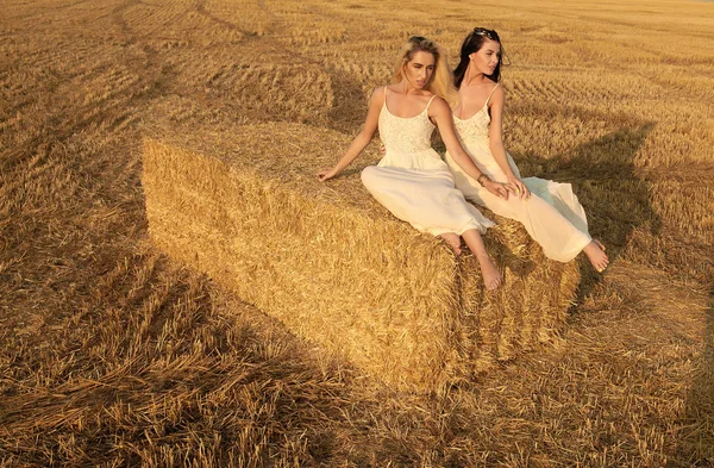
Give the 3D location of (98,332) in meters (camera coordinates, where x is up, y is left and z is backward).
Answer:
(-0.72, 1.88, -4.55)

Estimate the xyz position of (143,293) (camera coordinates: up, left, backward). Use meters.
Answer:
(-0.50, 1.78, -5.23)

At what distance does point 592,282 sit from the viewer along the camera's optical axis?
17.9 feet

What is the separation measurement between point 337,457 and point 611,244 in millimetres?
4005

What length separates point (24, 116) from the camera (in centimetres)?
1067

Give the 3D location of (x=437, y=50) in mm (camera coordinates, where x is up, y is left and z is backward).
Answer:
(1253, -549, -4293)

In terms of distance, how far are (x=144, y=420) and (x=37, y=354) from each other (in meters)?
1.16

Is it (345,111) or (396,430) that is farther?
(345,111)

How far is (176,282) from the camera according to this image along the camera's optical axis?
5.50 metres

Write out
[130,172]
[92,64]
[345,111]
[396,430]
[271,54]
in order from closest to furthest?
[396,430]
[130,172]
[345,111]
[92,64]
[271,54]

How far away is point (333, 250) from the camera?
425 cm

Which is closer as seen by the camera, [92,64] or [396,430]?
[396,430]

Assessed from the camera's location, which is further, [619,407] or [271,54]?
[271,54]

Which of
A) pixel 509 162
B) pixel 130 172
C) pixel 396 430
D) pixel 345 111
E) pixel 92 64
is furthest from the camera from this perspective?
pixel 92 64

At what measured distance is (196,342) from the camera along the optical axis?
170 inches

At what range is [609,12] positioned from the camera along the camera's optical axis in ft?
137

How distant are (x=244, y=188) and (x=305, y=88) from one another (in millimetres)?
9804

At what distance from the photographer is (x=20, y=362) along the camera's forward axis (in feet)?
13.6

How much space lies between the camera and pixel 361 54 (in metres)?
20.4

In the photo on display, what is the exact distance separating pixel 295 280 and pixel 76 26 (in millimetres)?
23713

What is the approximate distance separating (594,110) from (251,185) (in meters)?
9.76

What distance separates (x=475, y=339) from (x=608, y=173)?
5587 mm

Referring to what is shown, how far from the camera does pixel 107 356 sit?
13.9 feet
